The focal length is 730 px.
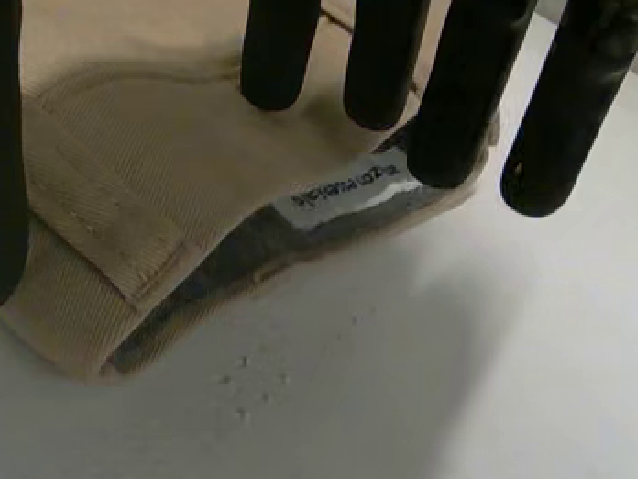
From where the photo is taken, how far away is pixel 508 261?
35.1cm

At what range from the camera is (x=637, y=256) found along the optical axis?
40.2cm

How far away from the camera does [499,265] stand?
1.135 ft

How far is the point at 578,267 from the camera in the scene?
0.374 m

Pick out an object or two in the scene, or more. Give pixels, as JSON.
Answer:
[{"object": "waistband", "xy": [164, 180]}]

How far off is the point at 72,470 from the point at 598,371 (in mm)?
231

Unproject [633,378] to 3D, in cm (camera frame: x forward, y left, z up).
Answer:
(33.0, -14.2, -6.3)

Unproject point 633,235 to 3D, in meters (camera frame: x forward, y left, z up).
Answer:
(0.416, -0.177, 0.002)

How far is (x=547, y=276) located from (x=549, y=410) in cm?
8.3

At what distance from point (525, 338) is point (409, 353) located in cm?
6.6

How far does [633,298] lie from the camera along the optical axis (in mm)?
374

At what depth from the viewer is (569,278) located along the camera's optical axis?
0.365 metres

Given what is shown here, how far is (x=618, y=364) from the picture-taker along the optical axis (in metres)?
0.333

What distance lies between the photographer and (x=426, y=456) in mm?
254

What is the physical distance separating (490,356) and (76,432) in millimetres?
172
